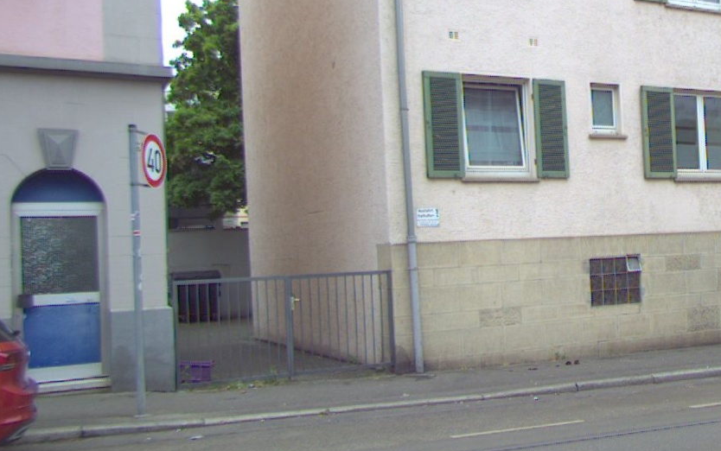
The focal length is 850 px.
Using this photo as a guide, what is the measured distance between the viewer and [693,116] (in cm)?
1424

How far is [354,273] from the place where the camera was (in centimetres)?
1366

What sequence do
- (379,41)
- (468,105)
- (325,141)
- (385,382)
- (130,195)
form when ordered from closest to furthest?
(130,195) → (385,382) → (379,41) → (468,105) → (325,141)

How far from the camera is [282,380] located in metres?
11.1

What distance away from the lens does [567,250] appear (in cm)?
1320

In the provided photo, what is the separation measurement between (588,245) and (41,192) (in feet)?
25.0

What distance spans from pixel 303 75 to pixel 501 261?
18.1 feet

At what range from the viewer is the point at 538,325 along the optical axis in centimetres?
1296

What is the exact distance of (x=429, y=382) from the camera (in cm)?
1065

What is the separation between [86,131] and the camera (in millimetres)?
11242

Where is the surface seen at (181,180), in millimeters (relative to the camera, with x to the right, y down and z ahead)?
(-4848, -1226, 25723)

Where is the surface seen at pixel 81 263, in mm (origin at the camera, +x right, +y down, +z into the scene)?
(-3265, 445, 11344)

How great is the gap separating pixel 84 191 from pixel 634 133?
8.21 meters

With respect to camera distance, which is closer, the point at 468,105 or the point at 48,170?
the point at 48,170

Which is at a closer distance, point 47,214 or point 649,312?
point 47,214

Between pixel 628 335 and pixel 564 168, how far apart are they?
9.49ft

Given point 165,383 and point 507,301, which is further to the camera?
point 507,301

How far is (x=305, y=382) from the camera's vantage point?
35.7 ft

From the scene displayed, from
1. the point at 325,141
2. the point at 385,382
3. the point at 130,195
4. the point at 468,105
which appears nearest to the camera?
the point at 130,195

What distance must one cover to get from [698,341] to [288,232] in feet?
27.5

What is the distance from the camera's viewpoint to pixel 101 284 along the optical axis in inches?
449

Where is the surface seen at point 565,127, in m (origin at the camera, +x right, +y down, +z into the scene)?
(3.26, -1.52, 13.33)

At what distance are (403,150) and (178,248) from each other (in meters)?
16.0
